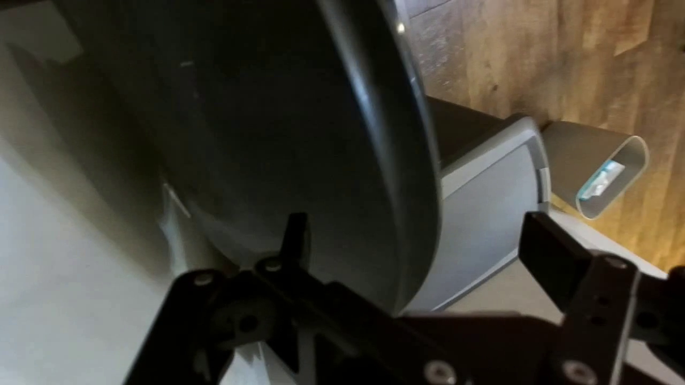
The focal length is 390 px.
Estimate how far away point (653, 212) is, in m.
2.160
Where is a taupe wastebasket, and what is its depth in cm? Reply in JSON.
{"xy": [572, 152], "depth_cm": 135.7}
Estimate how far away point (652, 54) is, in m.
1.542
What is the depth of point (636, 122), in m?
1.711
